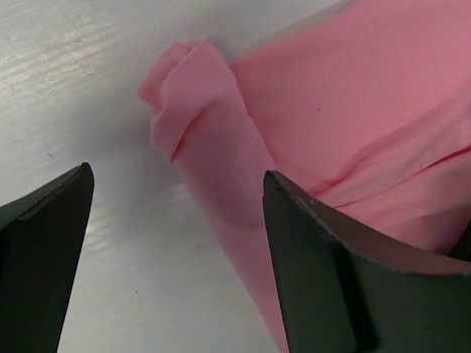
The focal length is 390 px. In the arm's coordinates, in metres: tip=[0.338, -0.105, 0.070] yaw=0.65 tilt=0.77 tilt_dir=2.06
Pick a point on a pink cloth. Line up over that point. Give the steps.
Pink cloth: pixel (371, 105)
Where the gripper would land: (166, 153)
Gap right in the image ≈ 0.115 m
Gap up in the image ≈ 0.023 m
Image right, in the arm's axes = (cos(yaw), sin(yaw)) = (cos(0.65), sin(0.65)) = (0.796, 0.605)
Image up, in the arm's axes = (-sin(yaw), cos(yaw)) = (-0.605, 0.796)
Move = gap right × image right + gap up × image up = 0.115 × (0.796, 0.605) + 0.023 × (-0.605, 0.796) = (0.078, 0.088) m
Goal = tip + move = (0.338, -0.105) + (0.078, 0.088) = (0.416, -0.017) m
Distance to move = √(0.078² + 0.088²) = 0.118 m
Lined up to begin with (within 0.02 m)? 0.118 ≥ 0.02, so no
